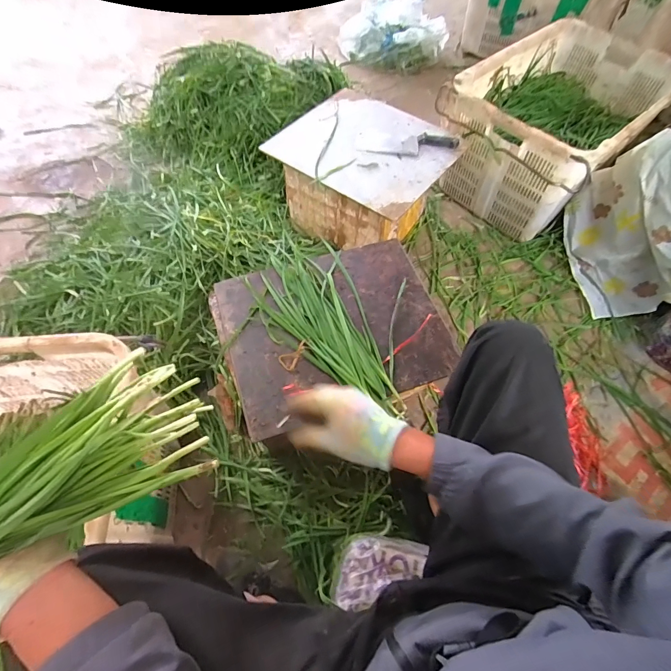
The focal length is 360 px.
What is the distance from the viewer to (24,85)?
1.814 metres

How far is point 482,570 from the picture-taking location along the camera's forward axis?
1.441 feet

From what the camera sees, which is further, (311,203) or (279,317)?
(311,203)

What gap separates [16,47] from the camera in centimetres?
199.5

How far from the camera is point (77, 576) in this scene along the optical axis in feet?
1.141

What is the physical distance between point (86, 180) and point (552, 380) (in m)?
1.659

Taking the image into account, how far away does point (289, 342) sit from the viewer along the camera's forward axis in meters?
0.750

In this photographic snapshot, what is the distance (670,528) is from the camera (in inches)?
12.94

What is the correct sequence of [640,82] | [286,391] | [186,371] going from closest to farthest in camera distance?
[286,391] < [186,371] < [640,82]

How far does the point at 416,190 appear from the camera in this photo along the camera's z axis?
926 millimetres

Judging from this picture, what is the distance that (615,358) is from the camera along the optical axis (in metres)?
1.032

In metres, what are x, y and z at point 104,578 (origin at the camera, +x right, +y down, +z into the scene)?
(-0.240, 0.253, 0.385)

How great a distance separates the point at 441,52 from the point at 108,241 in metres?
1.667

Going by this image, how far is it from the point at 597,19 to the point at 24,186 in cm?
222.5

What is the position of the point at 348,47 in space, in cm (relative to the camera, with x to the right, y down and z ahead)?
(6.6, -133.9, 172.4)

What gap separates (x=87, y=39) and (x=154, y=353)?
2.142 meters

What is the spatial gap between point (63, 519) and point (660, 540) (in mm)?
546

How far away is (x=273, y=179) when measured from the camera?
131.3 cm

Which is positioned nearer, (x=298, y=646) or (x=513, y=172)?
(x=298, y=646)

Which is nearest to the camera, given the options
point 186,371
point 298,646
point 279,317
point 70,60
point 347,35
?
point 298,646

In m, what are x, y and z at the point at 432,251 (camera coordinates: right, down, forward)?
(0.327, -0.280, 1.212)

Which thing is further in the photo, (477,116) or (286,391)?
(477,116)

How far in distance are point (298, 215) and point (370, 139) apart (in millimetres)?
307
